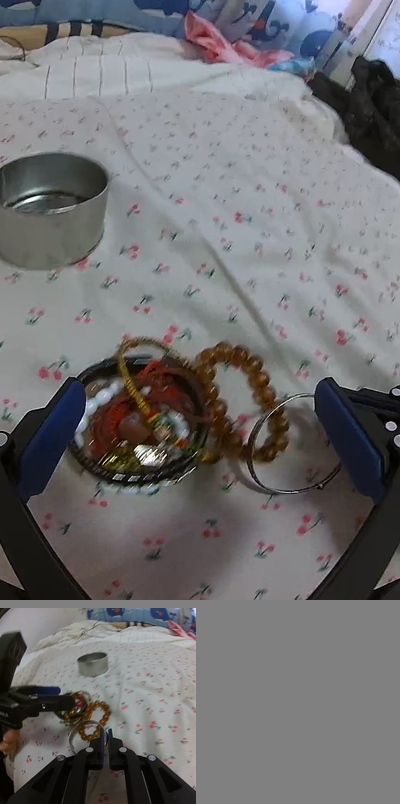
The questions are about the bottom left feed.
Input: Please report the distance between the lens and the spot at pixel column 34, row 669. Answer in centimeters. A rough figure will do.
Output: 41 cm
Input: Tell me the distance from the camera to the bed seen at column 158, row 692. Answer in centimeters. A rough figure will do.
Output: 17 cm
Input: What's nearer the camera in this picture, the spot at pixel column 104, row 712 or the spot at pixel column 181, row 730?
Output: the spot at pixel column 181, row 730
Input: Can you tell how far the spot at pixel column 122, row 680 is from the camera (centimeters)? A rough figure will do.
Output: 21 cm
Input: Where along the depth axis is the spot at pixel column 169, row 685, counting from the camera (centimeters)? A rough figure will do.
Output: 17 cm
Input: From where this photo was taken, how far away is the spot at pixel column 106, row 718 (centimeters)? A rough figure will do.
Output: 16 cm
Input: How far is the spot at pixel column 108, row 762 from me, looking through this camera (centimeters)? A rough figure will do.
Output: 11 cm
